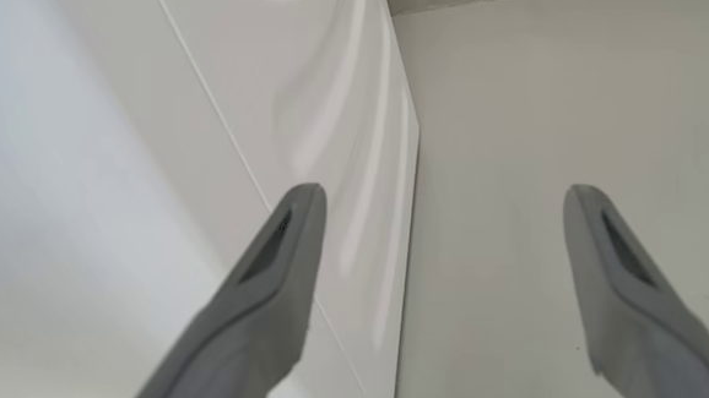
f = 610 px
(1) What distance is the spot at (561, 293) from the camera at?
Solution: Approx. 52.5 cm
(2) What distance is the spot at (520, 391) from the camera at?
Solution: Approx. 48.6 cm
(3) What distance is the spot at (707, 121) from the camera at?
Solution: Approx. 57.9 cm
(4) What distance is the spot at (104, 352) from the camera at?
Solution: Approx. 33.0 cm
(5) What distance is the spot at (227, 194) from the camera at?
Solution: Approx. 27.2 cm
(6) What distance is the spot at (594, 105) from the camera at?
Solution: Approx. 64.1 cm
